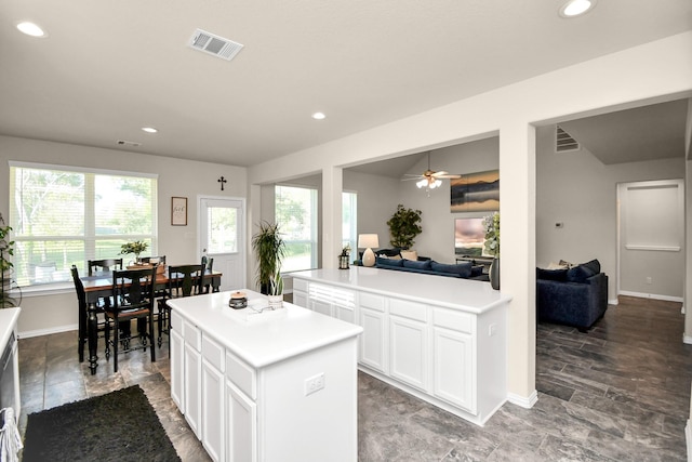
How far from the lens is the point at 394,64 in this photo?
249 centimetres

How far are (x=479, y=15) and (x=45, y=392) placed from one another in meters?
4.39

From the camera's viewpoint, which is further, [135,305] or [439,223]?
[439,223]

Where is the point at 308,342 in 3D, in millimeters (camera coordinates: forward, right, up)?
(1646, -184, -550)

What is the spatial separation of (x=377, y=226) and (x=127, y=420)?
22.4 ft

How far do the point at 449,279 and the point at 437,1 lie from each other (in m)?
2.59

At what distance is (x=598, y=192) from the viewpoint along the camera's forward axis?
21.2 feet

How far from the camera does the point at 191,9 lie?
1841 millimetres

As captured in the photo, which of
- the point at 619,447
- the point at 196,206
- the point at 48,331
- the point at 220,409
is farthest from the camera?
the point at 196,206

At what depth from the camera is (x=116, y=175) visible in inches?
204

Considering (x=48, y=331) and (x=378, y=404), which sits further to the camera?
(x=48, y=331)

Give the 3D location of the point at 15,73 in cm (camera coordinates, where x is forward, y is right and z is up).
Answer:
(258, -256, 122)

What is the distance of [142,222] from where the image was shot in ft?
17.8

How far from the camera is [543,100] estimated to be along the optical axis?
2.61m

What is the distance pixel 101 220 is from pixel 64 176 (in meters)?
0.74

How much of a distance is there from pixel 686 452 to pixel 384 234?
275 inches

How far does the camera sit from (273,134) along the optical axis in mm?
4355

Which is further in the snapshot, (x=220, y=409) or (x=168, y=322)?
(x=168, y=322)

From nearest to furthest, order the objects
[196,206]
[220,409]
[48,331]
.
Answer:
1. [220,409]
2. [48,331]
3. [196,206]

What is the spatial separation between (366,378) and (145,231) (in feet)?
14.4

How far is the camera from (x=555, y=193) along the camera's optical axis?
699 centimetres

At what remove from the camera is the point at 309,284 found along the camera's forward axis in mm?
3871

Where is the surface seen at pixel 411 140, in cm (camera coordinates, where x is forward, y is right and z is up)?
(361, 71, 98)
